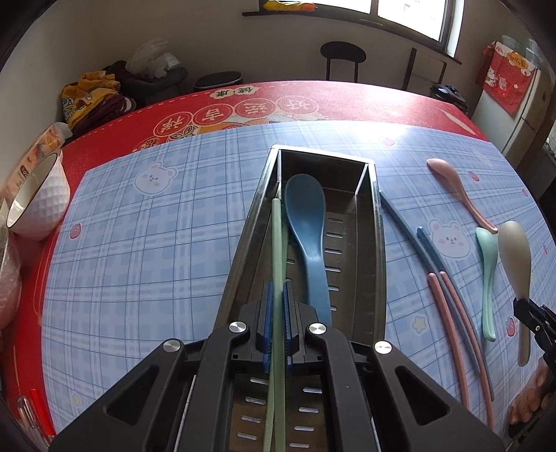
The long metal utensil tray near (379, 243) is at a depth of 5.2 in.
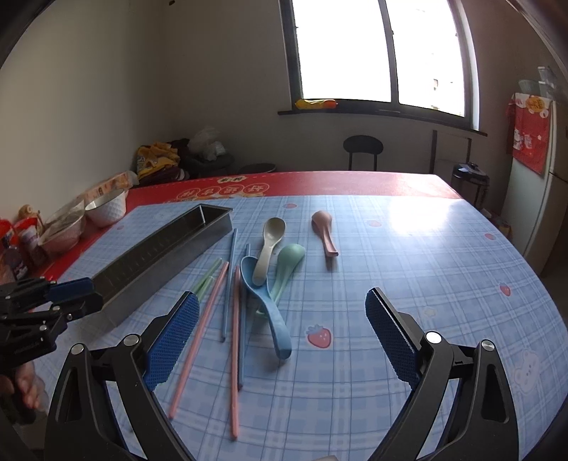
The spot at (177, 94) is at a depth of 46.7 in.
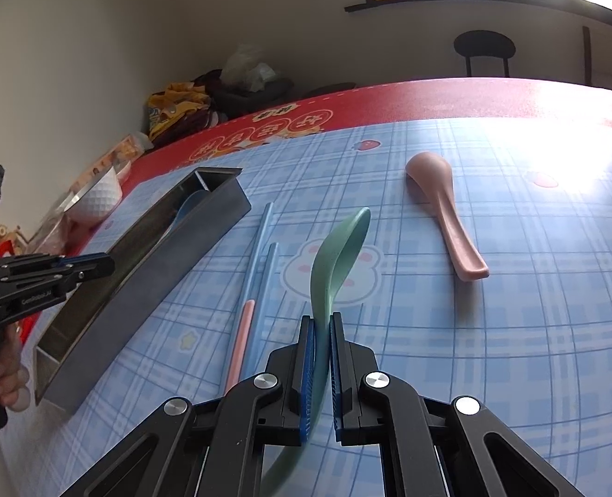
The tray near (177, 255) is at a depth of 8.8 in.
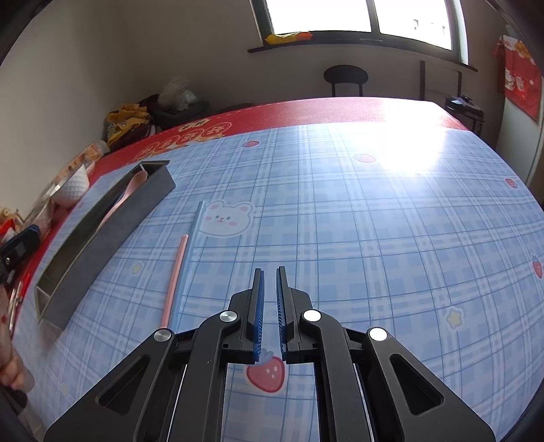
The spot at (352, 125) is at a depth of 12.4 in.
